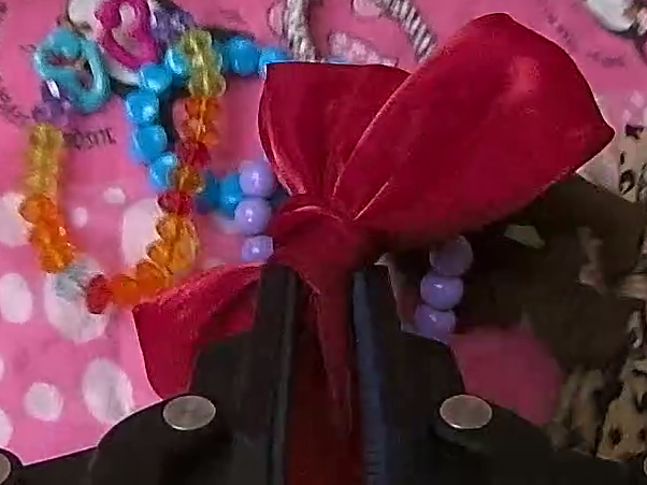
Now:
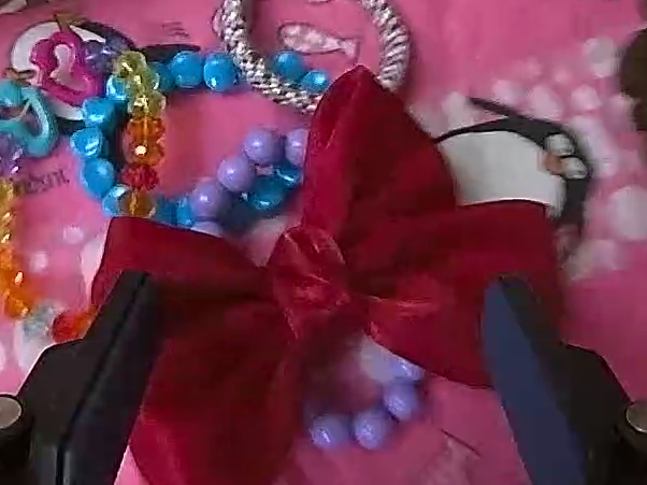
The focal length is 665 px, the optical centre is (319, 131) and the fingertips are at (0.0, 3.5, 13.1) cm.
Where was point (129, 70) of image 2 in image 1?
[194, 46]
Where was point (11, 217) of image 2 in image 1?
[58, 169]
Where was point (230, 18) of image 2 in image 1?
[293, 16]
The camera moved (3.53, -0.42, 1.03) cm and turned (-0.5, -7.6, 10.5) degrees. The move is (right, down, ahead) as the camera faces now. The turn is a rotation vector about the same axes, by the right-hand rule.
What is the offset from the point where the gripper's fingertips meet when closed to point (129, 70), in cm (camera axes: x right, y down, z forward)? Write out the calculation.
Same point in image 1: (194, 46)
Lens distortion: small
Corrected for the turn = (194, 46) rotated by (0.5, 7.6, -10.5) degrees = (269, 57)
Parallax in x = 269 − 129 = 140 px
Pixels from centre = 269 − 319 = -50 px
Depth = (focal length × move right − pixels from centre × move ahead) / parallax = (665 × 3.53 − (-50) × 1.03) / 140 = (2347.45 − (-51.5)) / 140 = 2398.95 / 140 = 17.1 cm
Right of the camera = (x − centre x) × depth / focal length = (129 − 319) × 17.1 / 665 = -4.9 cm
Down from the camera = (y − centre y) × depth / focal length = (70 − 131) × 17.1 / 665 = -1.6 cm
From the fingertips = (right, down, depth) − fingertips = (-4.9, -1.6, 17.1) − (0.0, 3.5, 13.1) = (-4.9, -5.1, 4.0) cm
Would the fingertips close on that exact spot? no
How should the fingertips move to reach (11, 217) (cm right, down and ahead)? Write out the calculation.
Same point in image 1: (58, 169)
Lens distortion: too large to triangulate
Estimated depth ≈ 15.3 cm
Right of the camera ≈ -7.7 cm
Down from the camera ≈ 2.2 cm
From the fingertips = (right, down, depth) − fingertips = (-7.7, 2.2, 15.3) − (0.0, 3.5, 13.1) = (-7.7, -1.3, 2.2) cm
Would the fingertips close on that exact spot? no
